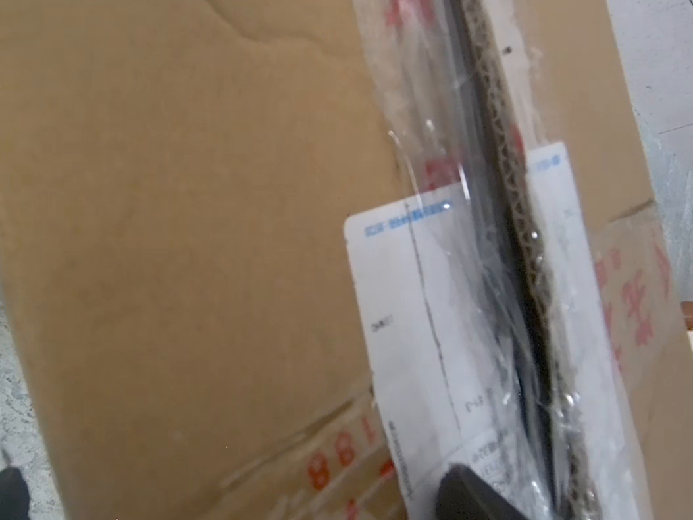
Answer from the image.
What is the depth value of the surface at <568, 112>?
13.6 cm
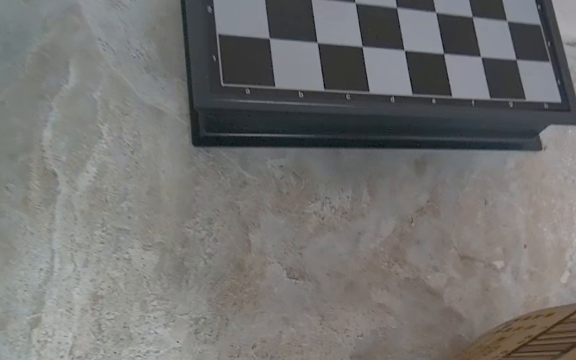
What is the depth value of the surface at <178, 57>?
29.1 cm
